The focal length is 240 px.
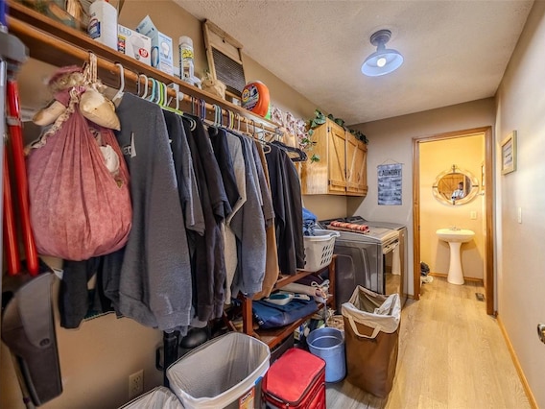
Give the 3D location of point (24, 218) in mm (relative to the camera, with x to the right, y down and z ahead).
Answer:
(-651, 37, 663)

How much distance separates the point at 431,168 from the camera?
3.96 meters

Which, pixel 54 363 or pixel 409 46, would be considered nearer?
pixel 54 363

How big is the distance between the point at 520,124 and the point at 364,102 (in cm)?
146

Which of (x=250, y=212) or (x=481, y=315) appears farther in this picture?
(x=481, y=315)

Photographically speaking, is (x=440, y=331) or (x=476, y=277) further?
(x=476, y=277)

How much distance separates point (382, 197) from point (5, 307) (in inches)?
138

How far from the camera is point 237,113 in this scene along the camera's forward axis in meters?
1.38

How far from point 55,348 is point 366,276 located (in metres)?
2.15

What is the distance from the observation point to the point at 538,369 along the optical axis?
1327 millimetres

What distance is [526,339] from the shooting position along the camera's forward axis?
1.55m

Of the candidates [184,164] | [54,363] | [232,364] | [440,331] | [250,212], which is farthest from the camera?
[440,331]

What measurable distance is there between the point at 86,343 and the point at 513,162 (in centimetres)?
286

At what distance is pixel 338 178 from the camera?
102 inches

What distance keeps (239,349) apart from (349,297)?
1.34m

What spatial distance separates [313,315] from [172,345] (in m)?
1.06

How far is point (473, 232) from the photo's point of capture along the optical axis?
348 centimetres

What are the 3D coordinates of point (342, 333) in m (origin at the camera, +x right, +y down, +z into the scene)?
(0.56, 1.02, 1.87)

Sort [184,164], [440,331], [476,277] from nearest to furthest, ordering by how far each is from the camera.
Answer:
[184,164] < [440,331] < [476,277]

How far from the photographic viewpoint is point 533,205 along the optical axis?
1362 mm

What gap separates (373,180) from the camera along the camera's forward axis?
3.38 metres

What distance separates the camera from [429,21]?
1487 millimetres

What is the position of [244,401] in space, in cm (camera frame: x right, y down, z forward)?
(-12, 83, 101)
